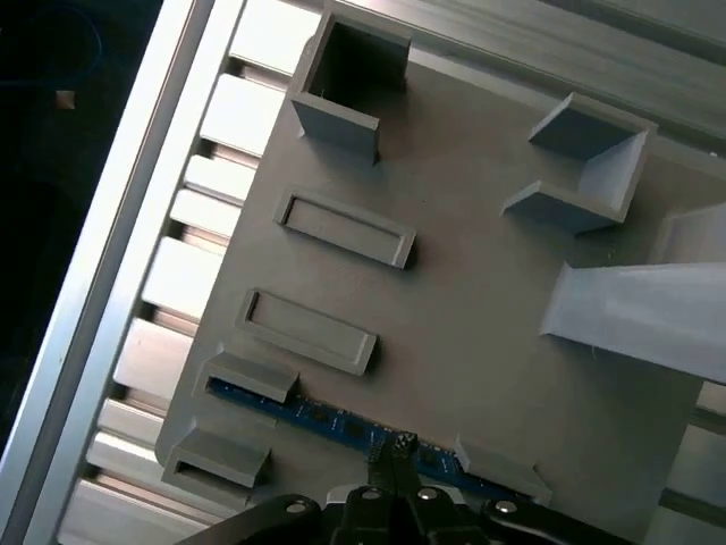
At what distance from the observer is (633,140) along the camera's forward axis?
0.162 meters

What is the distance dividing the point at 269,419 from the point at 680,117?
0.229 m

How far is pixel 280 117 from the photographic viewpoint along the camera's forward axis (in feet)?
0.652

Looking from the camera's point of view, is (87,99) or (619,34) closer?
(619,34)

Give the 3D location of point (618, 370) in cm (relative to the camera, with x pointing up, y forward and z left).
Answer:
(-4.1, 19.6, -11.3)

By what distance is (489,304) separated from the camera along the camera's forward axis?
0.196 meters

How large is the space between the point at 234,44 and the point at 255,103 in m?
0.030

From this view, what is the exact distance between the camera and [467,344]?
0.197 m

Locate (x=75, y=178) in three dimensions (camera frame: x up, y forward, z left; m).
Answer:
(0.232, 1.038, 0.667)

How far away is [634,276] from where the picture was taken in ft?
0.464

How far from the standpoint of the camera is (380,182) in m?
0.197

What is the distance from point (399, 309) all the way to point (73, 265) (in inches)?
5.93

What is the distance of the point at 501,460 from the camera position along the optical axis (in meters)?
0.191

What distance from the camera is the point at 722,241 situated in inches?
6.40

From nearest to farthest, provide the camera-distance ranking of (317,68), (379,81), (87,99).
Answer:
(317,68) < (379,81) < (87,99)

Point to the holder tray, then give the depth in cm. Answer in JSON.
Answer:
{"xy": [478, 296], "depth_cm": 19.6}

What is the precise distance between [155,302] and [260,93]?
0.348ft

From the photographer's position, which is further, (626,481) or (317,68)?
(626,481)
